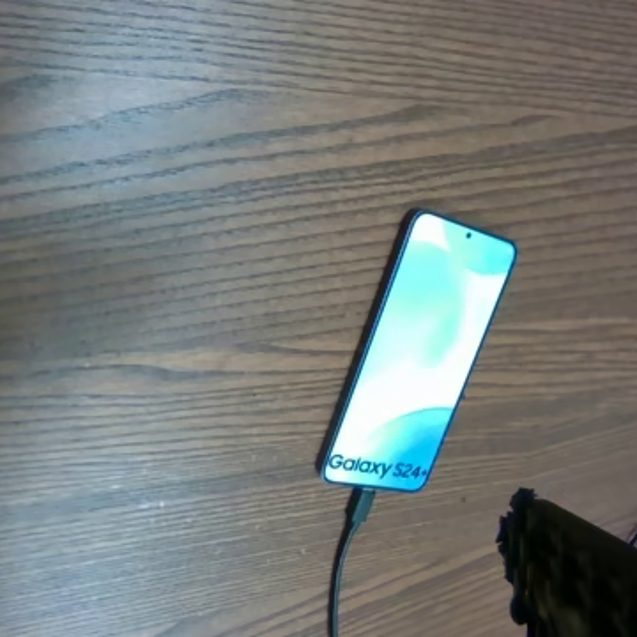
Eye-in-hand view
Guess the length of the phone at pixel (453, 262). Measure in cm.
15.6 cm
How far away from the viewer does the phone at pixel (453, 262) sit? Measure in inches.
12.1 in
